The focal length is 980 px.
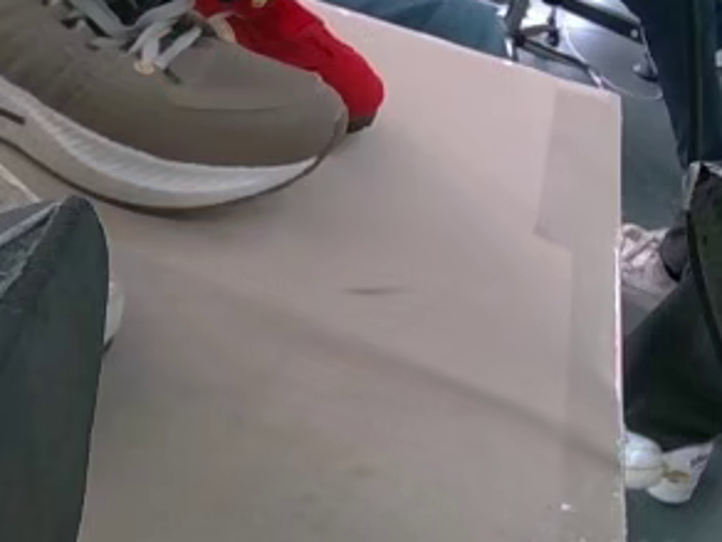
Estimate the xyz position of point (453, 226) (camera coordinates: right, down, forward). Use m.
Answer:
(0.045, -0.023, 0.475)

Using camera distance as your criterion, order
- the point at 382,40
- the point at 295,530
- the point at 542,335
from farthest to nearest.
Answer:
the point at 382,40, the point at 542,335, the point at 295,530

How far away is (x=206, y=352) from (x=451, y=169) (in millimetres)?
205

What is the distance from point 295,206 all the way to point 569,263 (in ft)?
0.44

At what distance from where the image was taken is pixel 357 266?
0.43 metres

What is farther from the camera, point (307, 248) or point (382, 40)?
point (382, 40)

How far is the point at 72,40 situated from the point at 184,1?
0.06 meters

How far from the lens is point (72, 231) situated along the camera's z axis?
87 millimetres

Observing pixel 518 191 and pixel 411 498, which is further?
pixel 518 191

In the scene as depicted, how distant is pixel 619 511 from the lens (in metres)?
0.36

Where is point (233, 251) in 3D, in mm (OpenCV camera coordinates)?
(-53, -9, 414)

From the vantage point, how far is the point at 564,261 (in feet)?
1.56

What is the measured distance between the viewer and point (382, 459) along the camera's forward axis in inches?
13.63

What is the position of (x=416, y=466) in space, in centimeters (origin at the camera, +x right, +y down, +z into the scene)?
(1.9, 6.5, 34.7)

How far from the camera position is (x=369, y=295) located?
0.42m

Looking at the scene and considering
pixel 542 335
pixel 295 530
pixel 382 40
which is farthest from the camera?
pixel 382 40

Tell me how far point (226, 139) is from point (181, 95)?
0.03m

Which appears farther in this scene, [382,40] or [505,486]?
[382,40]

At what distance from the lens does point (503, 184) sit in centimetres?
52.2

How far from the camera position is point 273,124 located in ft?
1.41

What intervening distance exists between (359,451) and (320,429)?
0.051ft

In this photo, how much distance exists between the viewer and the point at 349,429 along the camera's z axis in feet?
1.16

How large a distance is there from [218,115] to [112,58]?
51mm
